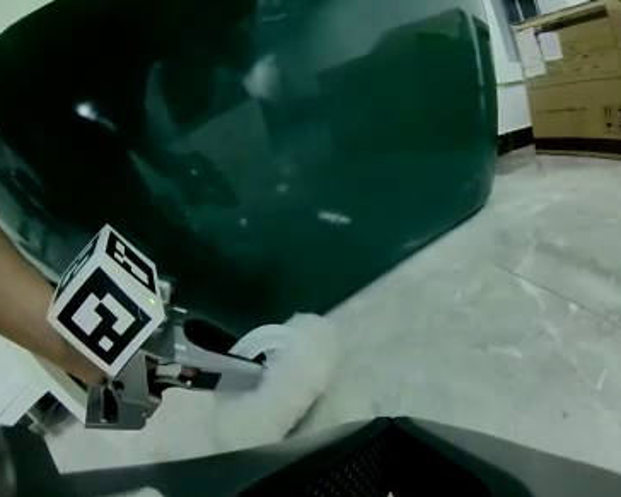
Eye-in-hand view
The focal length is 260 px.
Work out which of the spot at (608, 156) and the spot at (318, 130) is closer to the camera. Tell me briefly.
The spot at (318, 130) is closer to the camera.
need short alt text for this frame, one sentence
A gripper with a marker cube reaches a fluffy white item beside a large glossy dark green object on a pale marbled floor.
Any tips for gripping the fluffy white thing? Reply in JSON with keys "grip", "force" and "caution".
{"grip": "pinch it well into the fluff so the jaws hold more than loose fibres", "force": "light to moderate", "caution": "keep fibres out of the gripper joints"}
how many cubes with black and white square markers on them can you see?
just one
